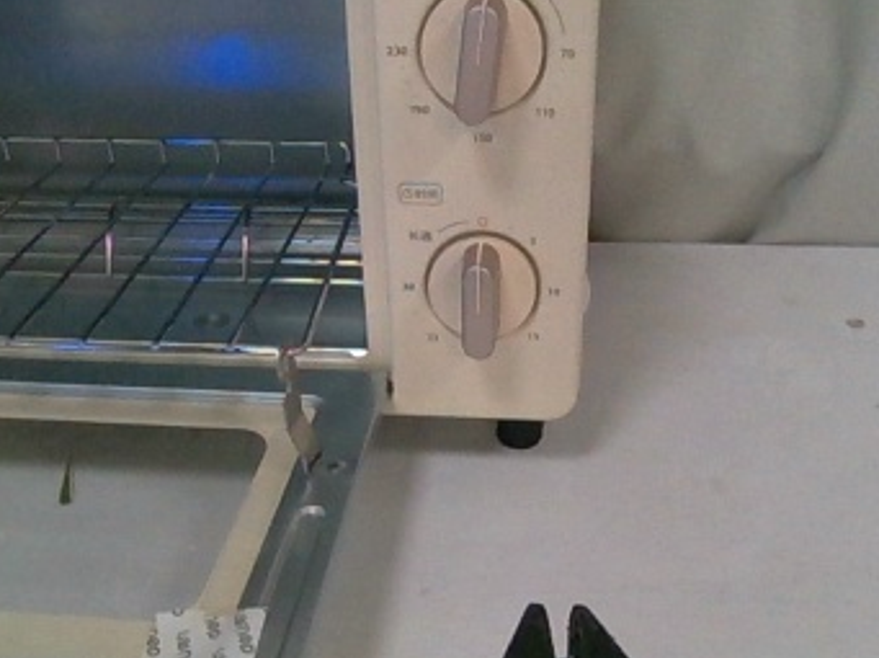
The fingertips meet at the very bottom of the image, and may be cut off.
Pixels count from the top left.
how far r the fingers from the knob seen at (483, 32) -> 21.8 cm
